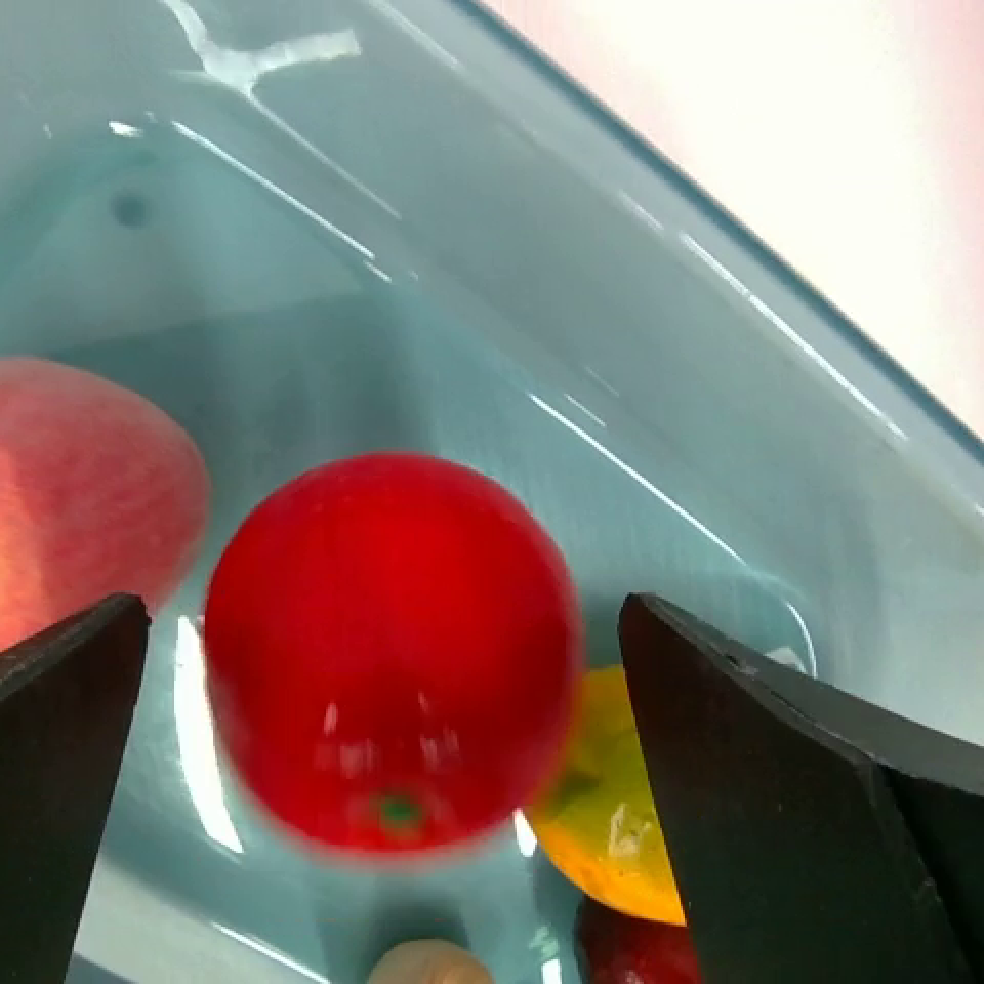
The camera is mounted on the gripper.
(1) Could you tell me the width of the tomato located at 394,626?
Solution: 7.6 centimeters
